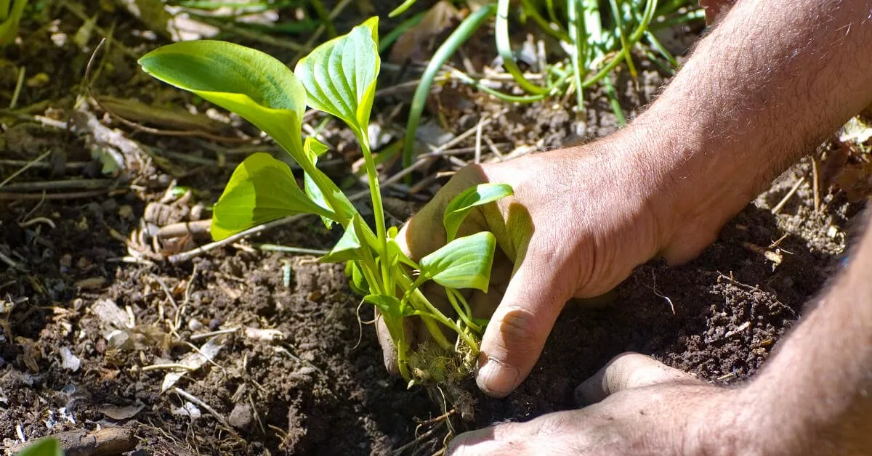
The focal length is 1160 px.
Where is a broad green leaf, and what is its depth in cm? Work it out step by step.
Location: (236, 86)
Edges: (152, 51), (301, 117)
Span in pixels = √((301 − 152)² + (117 − 51)²) = 163 px
Actual span ≈ 7.2 cm
Distance = focal length × actual span / span in pixels = 1160 × 7.2 / 163 = 51.2 cm
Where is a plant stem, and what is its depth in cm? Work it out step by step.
Location: (376, 210)
Edges: (365, 131), (391, 294)
Span in pixels = √((391 − 365)² + (294 − 131)²) = 165 px
Actual span ≈ 8.1 cm
Distance = focal length × actual span / span in pixels = 1160 × 8.1 / 165 = 56.9 cm
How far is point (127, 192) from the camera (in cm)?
74.8
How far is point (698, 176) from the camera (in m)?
0.633
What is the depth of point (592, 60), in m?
0.807
